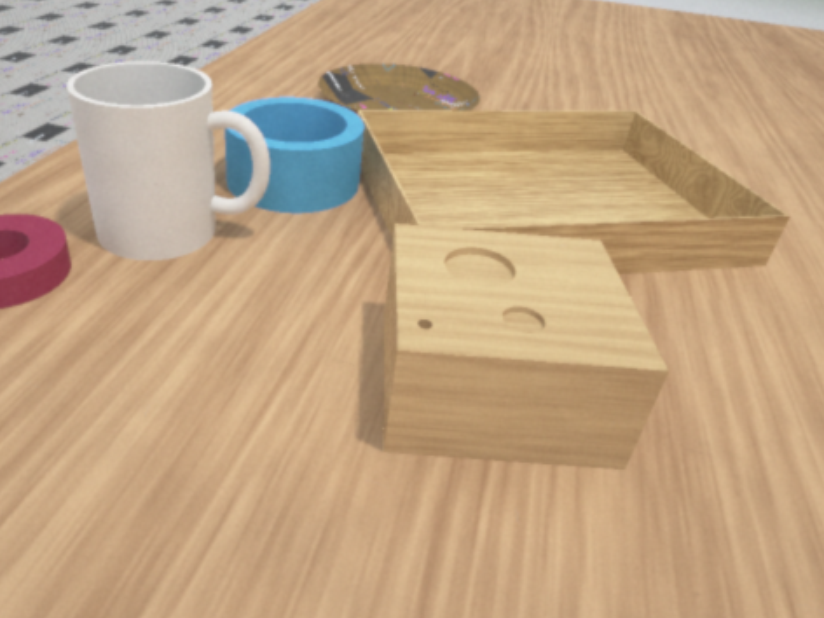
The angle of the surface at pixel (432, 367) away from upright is 0°.
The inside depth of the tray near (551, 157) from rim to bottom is 3.7 cm.
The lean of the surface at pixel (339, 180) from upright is 0°.
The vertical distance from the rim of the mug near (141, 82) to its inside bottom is 9.5 cm.
